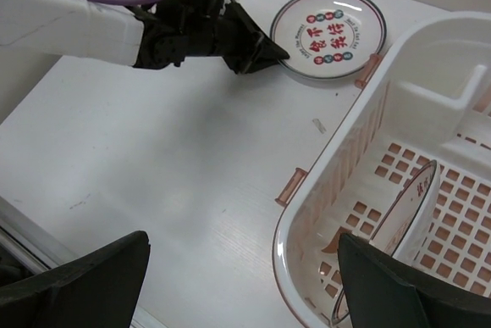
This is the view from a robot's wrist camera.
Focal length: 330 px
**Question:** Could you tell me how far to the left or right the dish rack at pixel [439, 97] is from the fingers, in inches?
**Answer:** Right: 9.1 in

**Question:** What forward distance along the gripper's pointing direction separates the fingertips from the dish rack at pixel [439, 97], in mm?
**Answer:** 275 mm

